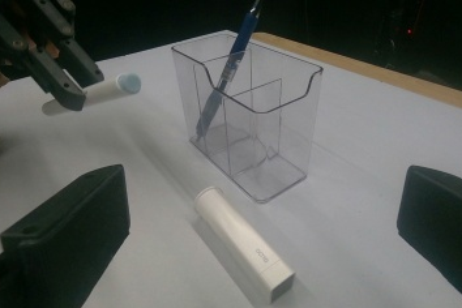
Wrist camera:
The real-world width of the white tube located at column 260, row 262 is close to 2.0 centimeters.
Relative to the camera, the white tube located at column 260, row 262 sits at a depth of 17.2 centimeters.
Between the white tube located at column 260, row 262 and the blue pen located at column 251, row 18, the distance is 19.4 centimeters.
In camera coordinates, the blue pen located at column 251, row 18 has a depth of 24.0 centimeters.
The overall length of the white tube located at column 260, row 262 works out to 8.8 centimeters.
